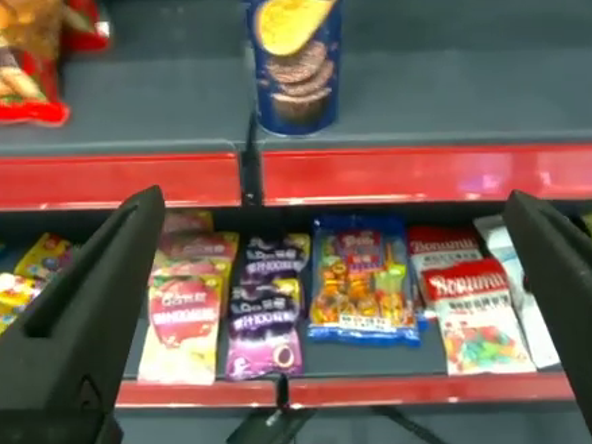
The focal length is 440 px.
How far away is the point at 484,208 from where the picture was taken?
782 millimetres

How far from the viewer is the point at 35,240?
2.635ft

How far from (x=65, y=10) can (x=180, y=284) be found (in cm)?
40.0

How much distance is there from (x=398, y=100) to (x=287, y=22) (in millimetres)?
124

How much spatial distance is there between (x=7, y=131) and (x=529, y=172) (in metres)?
0.404

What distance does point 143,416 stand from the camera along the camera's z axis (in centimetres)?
94.1

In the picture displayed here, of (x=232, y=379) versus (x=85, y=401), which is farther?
(x=232, y=379)

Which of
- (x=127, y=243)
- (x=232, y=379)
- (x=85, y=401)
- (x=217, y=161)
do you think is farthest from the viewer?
(x=232, y=379)

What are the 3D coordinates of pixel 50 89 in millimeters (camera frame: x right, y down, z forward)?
(-201, -108, 368)

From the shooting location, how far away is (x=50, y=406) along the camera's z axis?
2.72 inches

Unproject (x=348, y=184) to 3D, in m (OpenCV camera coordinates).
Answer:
(0.039, -0.027, 0.326)

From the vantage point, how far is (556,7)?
18.85 inches

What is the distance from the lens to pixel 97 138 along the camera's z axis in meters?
0.340

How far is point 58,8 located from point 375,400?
1.981 ft

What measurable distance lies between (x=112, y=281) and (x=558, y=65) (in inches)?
17.00

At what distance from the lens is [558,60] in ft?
1.306

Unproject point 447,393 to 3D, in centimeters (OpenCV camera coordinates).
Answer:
(21.7, 24.6, 63.2)

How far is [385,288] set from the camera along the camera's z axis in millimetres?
678

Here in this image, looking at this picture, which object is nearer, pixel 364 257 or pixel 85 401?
pixel 85 401

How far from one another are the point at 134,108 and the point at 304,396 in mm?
451

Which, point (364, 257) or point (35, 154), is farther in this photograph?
point (364, 257)

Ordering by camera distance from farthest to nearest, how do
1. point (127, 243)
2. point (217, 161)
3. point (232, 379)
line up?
point (232, 379) → point (217, 161) → point (127, 243)

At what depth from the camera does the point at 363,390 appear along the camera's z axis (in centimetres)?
62.7
